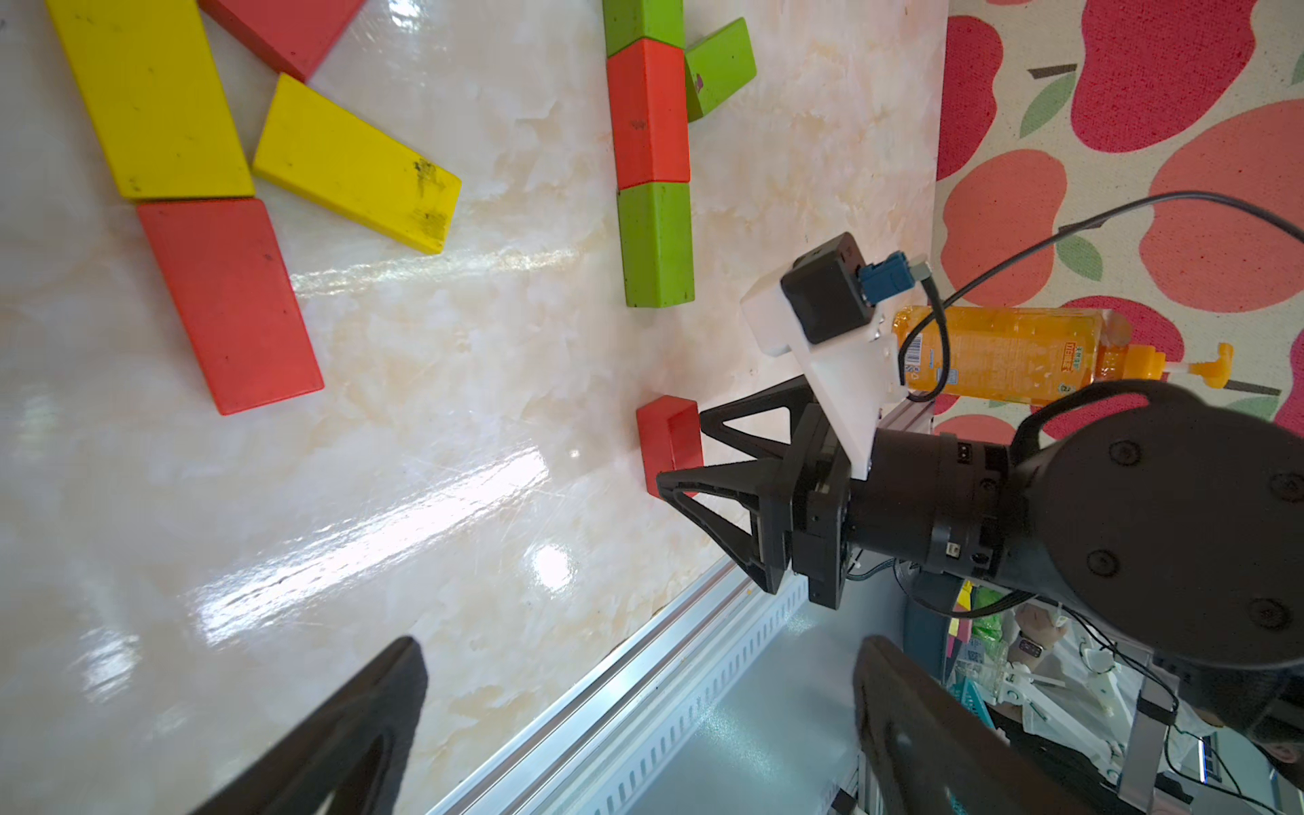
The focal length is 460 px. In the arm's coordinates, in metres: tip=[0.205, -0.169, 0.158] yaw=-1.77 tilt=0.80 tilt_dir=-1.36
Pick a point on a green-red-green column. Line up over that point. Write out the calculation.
Green-red-green column: at (648, 113)
Where the gripper would land: (415, 476)
Error right in the picture ≈ 0.113 m
Error up in the picture ≈ 0.157 m
Picture right, in the arm's axes = (cos(yaw), sin(yaw)) = (cos(-1.77), sin(-1.77)) = (-0.198, -0.980)
Picture up, in the arm's axes = (-sin(yaw), cos(yaw)) = (0.980, -0.198)
Move = error right × picture right + error up × picture up = 0.113 × (-0.198, -0.980) + 0.157 × (0.980, -0.198) = (0.131, -0.142) m
Target = tip + move = (0.205, -0.169) + (0.131, -0.142) = (0.336, -0.311) m
Length of the move = √(0.131² + (-0.142)²) = 0.193 m
Lined up already (within 0.02 m)? 0.193 ≥ 0.02, so no
